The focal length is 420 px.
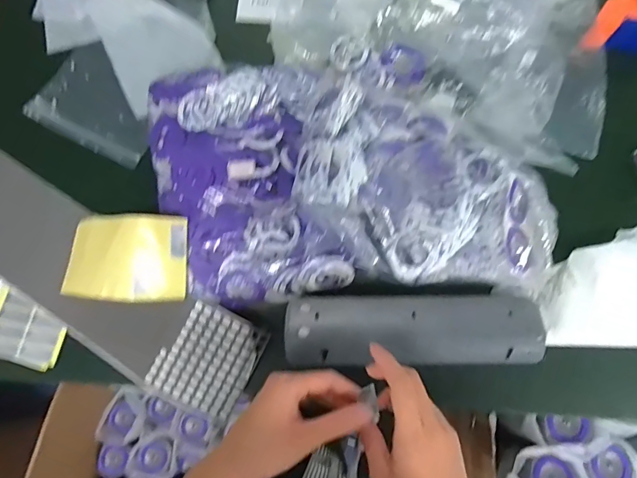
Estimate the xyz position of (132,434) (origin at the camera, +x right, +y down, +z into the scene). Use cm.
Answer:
(-40.4, 42.6, 95.0)

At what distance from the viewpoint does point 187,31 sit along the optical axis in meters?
0.688

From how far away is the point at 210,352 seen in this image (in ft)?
1.852

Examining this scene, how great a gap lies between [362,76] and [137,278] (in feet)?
1.439

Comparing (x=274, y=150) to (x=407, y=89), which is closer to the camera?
(x=274, y=150)

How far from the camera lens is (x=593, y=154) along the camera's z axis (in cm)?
60.7

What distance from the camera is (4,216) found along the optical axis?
756 millimetres

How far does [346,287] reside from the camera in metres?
0.566

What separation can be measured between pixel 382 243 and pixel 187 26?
488mm

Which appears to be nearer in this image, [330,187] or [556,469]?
[330,187]

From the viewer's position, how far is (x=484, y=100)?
1.975ft

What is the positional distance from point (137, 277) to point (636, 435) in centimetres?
78.2

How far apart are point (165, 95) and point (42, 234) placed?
1.419ft

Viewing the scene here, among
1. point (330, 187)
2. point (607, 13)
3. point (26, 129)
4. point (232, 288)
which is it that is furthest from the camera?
point (26, 129)

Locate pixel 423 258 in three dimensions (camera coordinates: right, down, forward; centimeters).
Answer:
(13.3, 2.4, 52.5)

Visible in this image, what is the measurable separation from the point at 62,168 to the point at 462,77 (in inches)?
29.15

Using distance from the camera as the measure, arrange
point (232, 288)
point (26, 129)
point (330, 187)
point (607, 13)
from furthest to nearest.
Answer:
point (26, 129), point (607, 13), point (232, 288), point (330, 187)

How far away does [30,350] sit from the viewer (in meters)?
0.606

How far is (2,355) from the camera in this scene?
0.592m

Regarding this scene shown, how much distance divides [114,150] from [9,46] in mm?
320

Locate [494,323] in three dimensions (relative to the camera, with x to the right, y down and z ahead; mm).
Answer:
(214, 103, 498)

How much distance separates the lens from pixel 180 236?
0.563m

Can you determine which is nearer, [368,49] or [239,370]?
[239,370]
